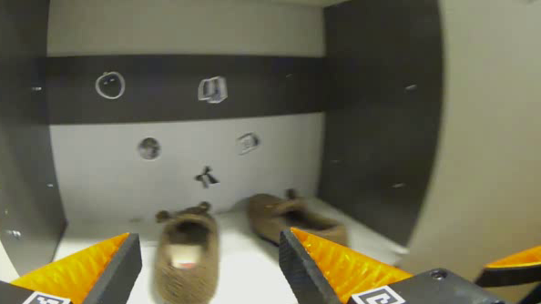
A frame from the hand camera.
the depth at the bottom shelf at x=251, y=290, in millimeters?
Answer: About 340 millimeters
Could you estimate how far the spot at pixel x=315, y=43 is from the camera, in millimeters?
Answer: About 511 millimeters
For this image, determine the depth of the spot at pixel x=427, y=157. In millimeters, please.
Answer: About 367 millimeters
What's the depth of the spot at pixel x=327, y=109 in this frame, in millimeters?
Answer: About 556 millimeters
depth of the spot at pixel x=340, y=11
In millimeters, please.
Answer: About 466 millimeters
